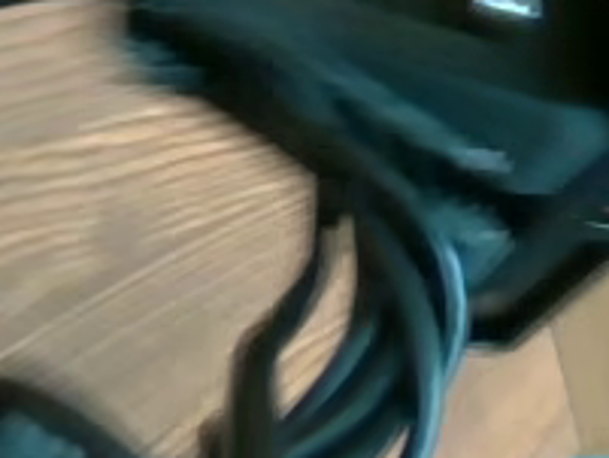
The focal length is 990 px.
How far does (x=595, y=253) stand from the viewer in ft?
0.587

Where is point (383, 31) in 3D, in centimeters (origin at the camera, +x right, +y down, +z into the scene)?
(1.2, -3.0, 15.2)

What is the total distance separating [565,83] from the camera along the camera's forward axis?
15.4cm

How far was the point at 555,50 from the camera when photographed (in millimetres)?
158

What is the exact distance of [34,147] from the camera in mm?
484

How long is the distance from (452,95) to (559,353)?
87.2 cm

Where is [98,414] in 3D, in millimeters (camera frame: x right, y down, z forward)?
(-103, 93, 486)

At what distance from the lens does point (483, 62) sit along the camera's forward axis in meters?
0.153

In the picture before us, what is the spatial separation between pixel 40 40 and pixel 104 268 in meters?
0.119

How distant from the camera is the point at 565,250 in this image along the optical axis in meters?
0.177

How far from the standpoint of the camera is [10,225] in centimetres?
46.3

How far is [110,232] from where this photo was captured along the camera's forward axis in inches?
20.31

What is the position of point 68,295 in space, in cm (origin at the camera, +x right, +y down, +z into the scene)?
(-11.7, 3.3, 48.3)

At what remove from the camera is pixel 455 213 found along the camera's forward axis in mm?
174
